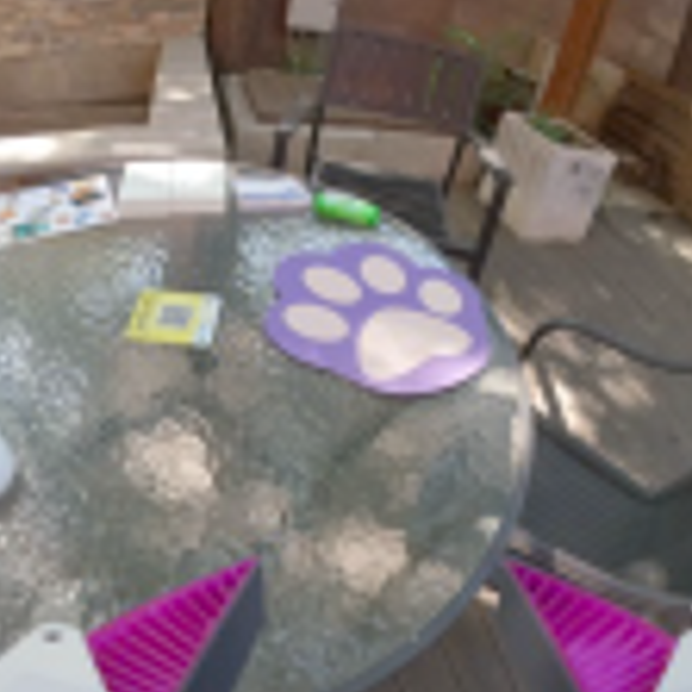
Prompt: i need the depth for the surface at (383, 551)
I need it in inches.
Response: 16.1 inches.

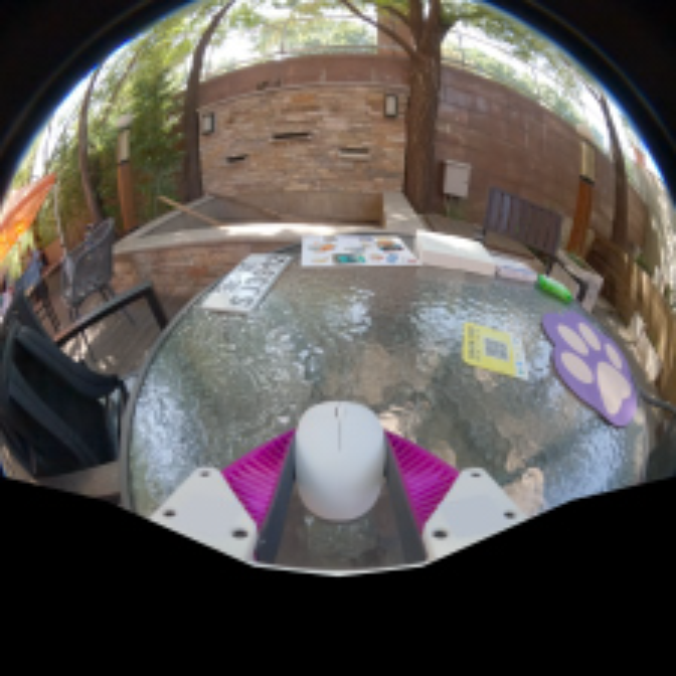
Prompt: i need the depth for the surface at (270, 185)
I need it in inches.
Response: 124.7 inches.

